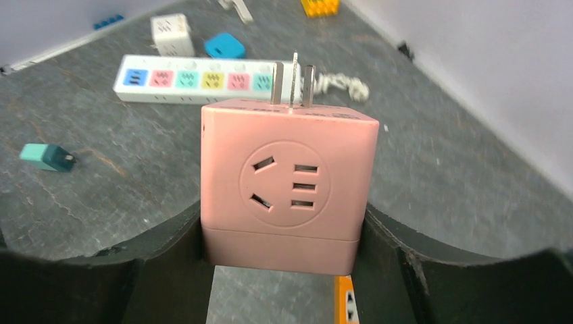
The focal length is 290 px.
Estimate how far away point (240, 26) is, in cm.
57.5
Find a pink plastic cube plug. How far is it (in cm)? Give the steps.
Position in the image: (287, 175)
Edge pixels: (201, 160), (371, 174)
Span in pixels = √((371 - 201)² + (174 - 160)²) = 171 px
Actual span ≈ 5.7 cm
Distance from the camera = focal length · actual span / span in pixels = 290 · 5.7 / 171 = 9.7 cm
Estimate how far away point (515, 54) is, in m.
0.436
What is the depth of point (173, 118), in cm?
47.9
